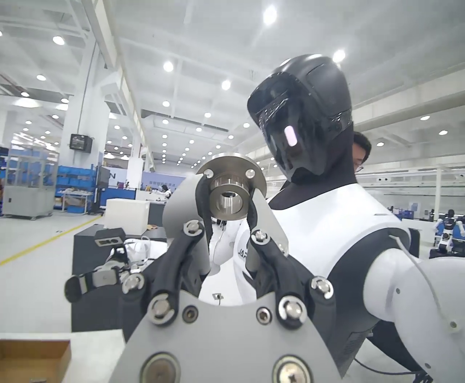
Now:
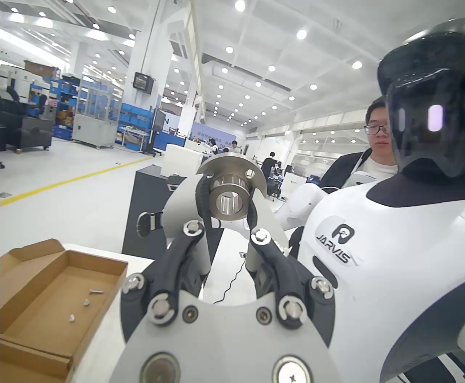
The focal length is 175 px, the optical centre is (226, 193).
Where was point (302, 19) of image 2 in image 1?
[224, 73]
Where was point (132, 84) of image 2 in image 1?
[68, 146]
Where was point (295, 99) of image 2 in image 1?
[234, 137]
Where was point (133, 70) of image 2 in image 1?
[68, 132]
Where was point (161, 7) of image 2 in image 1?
[92, 72]
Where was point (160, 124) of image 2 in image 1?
[105, 180]
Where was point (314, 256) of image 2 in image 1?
[242, 272]
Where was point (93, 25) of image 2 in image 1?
[22, 93]
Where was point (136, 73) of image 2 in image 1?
[72, 134]
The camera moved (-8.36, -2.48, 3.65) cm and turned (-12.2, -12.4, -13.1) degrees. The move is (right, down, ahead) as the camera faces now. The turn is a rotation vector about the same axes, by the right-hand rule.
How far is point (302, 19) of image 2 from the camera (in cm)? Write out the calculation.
In image 1: (224, 73)
Lens distortion: too large to triangulate
Estimated depth: about 380.4 cm
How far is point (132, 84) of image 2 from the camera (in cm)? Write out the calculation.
In image 1: (68, 146)
Lens distortion: too large to triangulate
Estimated depth: about 500.1 cm
